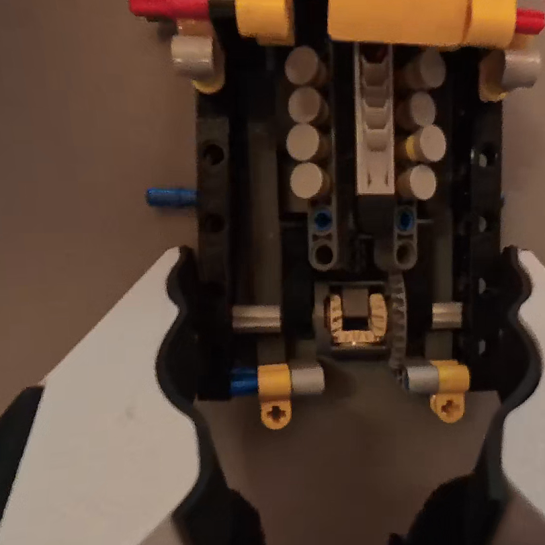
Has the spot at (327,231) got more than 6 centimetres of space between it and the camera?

yes

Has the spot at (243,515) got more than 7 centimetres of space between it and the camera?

yes

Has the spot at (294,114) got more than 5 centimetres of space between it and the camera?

yes

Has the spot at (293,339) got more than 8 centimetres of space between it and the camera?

yes

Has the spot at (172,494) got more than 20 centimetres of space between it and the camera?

no

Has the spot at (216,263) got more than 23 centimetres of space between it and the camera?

no

